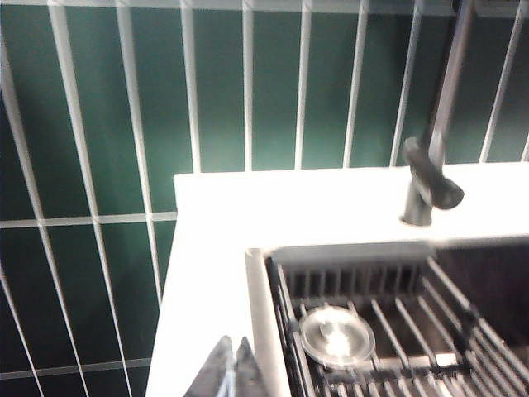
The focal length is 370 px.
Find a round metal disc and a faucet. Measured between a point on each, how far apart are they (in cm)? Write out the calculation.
Round metal disc: pixel (336, 338), depth: about 41.3 cm
Faucet: pixel (431, 190), depth: about 46.3 cm
Difference across the image: about 20.6 cm
Depth difference = 46.3 - 41.3 = 5.0 cm
Distance = sqrt(difference across the image^2 + depth difference^2) = sqrt(20.6^2 + 5.0^2) = 21.2 cm
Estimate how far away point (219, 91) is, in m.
0.516
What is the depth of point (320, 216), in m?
0.571
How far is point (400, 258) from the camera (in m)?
0.469
